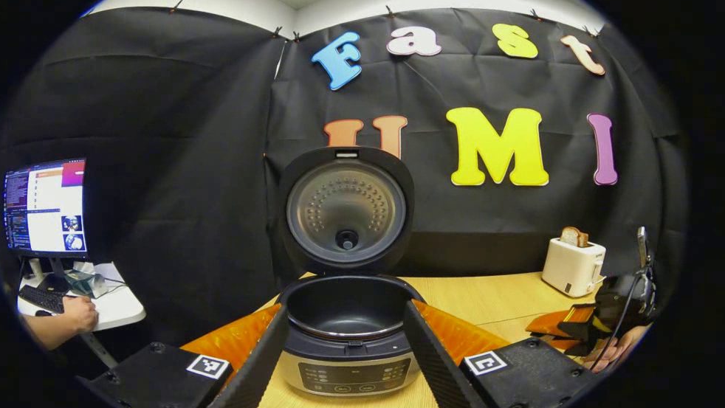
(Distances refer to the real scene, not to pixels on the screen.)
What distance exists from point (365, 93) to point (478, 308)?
873 mm

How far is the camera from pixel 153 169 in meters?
0.540

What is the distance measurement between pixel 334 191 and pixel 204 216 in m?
0.655

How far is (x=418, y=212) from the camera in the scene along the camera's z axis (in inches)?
28.52

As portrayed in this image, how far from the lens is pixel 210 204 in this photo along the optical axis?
0.736m

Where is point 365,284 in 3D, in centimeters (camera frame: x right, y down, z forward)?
(0.6, 15.1, 36.5)

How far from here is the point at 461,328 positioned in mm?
100

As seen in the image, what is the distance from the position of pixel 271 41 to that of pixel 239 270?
125.8cm

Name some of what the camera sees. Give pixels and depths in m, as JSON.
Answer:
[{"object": "open rice cooker", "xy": [348, 324], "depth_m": 0.352}]

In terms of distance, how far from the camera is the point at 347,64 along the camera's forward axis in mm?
815

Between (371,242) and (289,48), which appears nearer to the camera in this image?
(371,242)

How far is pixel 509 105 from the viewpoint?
590 millimetres

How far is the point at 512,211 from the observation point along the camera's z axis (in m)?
0.617

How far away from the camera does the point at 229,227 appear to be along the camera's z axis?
0.802 metres

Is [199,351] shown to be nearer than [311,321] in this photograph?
Yes

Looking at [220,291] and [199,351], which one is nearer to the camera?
[199,351]

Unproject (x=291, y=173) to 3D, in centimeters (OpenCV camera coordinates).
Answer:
(-10.3, -5.1, 32.9)

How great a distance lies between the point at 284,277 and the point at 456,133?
3.021ft
